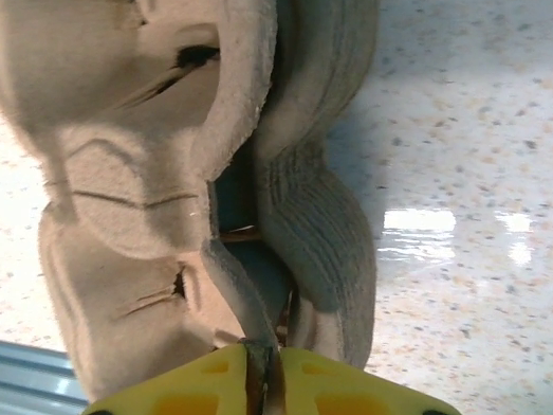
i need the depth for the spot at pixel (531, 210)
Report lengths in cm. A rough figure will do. around 17 centimetres
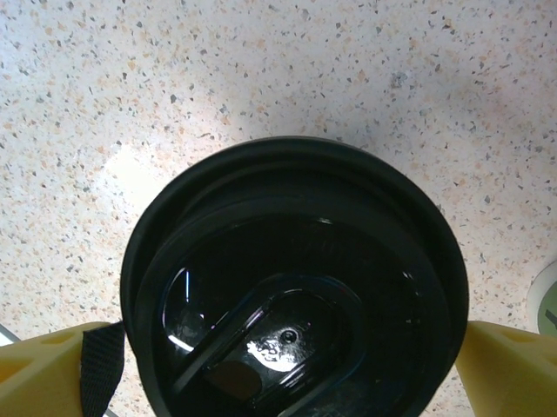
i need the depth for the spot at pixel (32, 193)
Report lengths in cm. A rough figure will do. around 20 centimetres
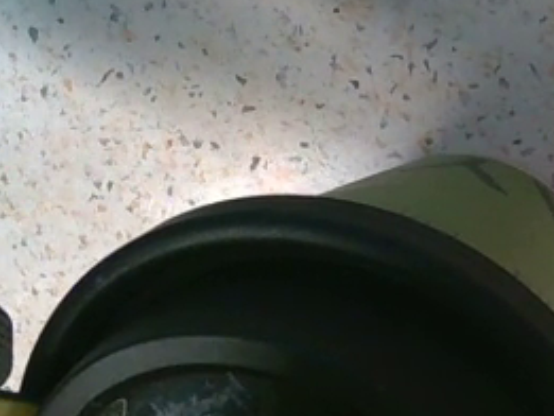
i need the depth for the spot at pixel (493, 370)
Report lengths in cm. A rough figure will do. around 9 centimetres
